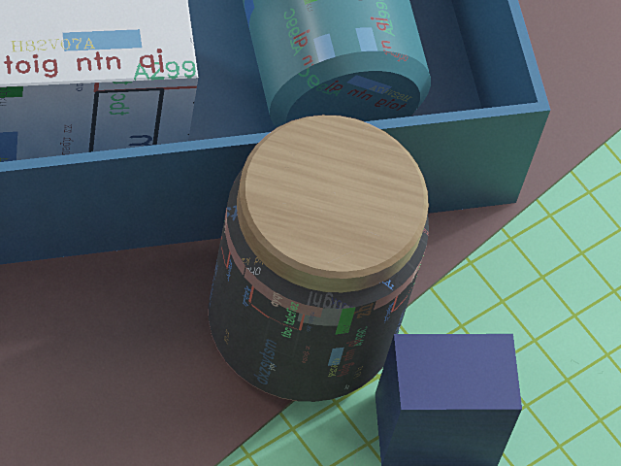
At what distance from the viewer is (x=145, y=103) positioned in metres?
1.093

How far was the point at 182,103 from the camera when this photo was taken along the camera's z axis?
1097 mm

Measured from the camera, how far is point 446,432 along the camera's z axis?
3.505 ft

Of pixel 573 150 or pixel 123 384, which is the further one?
pixel 573 150

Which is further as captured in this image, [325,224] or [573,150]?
[573,150]

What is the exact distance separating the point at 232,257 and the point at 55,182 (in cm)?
8.2

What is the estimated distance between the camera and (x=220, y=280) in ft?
3.502

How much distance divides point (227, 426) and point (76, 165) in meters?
0.126

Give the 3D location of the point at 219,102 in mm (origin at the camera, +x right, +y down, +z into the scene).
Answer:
(-40, -57, 1166)

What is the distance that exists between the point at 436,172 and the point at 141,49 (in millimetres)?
138

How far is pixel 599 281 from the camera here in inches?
45.32

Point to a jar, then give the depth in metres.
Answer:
(317, 257), 1.012 metres

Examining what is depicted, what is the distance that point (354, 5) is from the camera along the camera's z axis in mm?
1115

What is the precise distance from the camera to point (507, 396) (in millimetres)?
1056

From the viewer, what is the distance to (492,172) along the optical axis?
1.134m

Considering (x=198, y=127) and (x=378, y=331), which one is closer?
(x=378, y=331)

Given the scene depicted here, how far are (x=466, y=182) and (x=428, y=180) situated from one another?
1.9cm

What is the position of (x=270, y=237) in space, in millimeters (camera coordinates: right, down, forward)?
(-15, 2, 1014)
